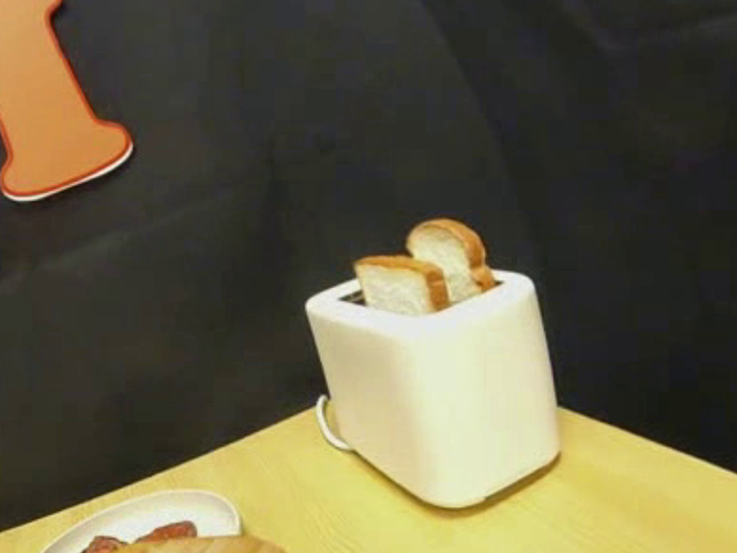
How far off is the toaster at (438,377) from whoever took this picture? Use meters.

0.384 metres

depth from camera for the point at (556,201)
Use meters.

0.770 metres

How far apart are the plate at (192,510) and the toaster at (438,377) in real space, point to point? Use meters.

0.267 metres

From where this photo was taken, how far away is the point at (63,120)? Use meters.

0.609 metres

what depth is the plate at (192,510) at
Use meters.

0.478 metres

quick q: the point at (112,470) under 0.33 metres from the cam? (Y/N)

N

